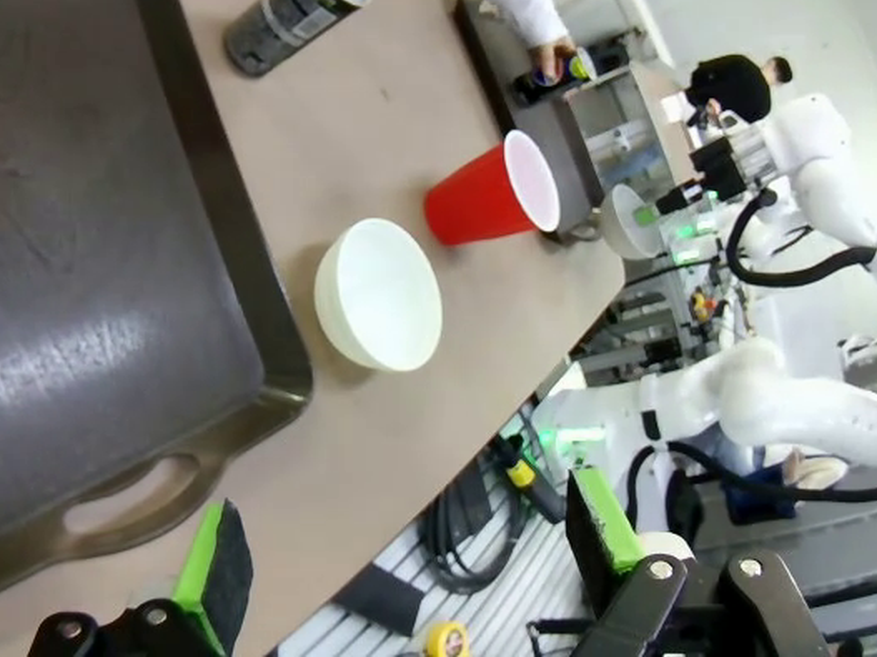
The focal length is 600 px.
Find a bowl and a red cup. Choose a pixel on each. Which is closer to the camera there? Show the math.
Bowl: at (376, 298), depth ~ 43.0 cm
Red cup: at (500, 195), depth ~ 52.3 cm
Compare the depths: 43.0 < 52.3
Answer: bowl
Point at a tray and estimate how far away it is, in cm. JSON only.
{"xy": [70, 320], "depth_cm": 29.0}
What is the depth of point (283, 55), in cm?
43.1
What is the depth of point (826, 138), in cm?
63.4
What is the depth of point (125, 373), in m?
0.308
